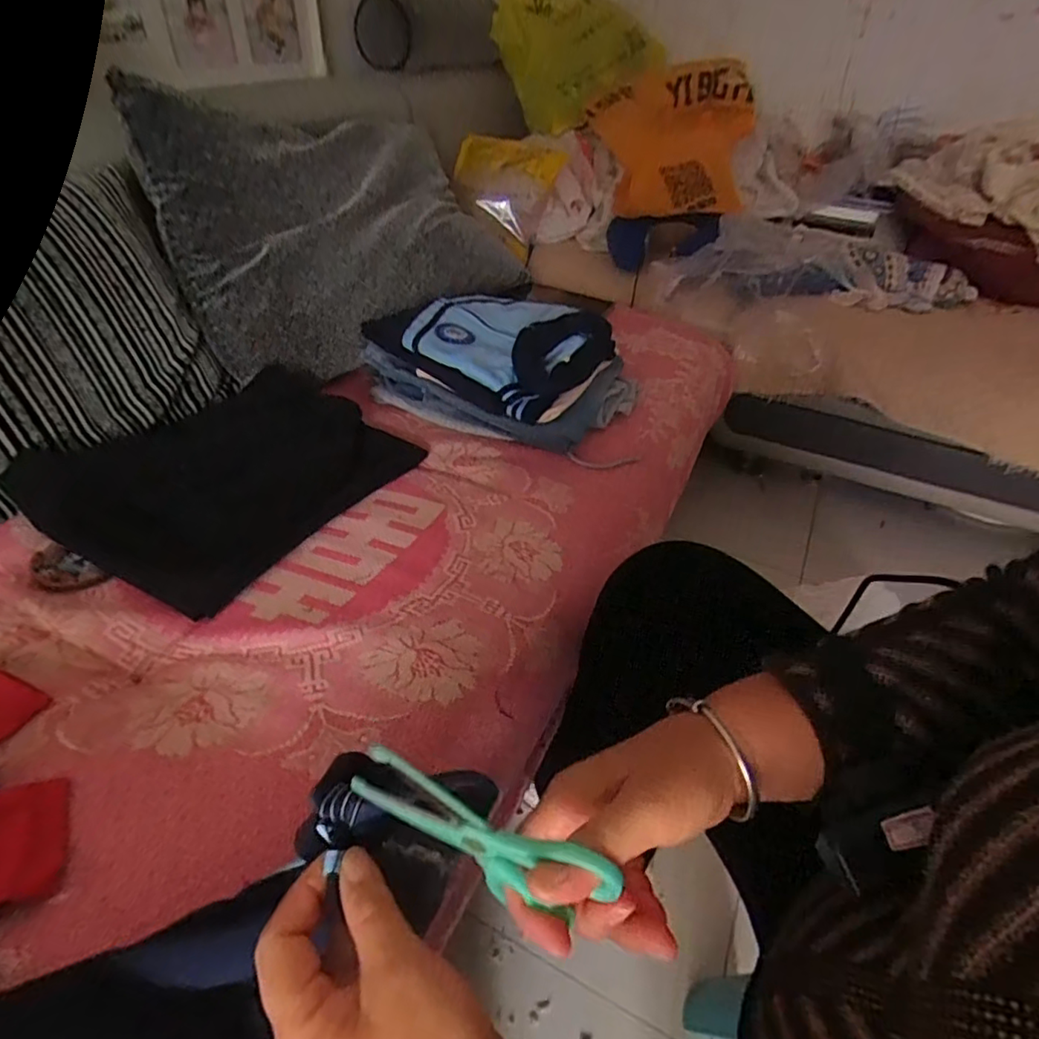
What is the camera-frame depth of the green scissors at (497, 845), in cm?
25.3
